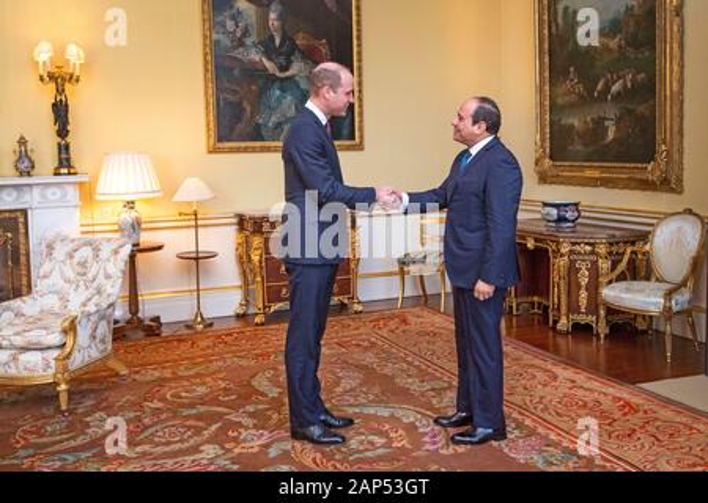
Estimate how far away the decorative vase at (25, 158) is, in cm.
640.2
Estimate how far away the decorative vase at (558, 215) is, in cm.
682.4
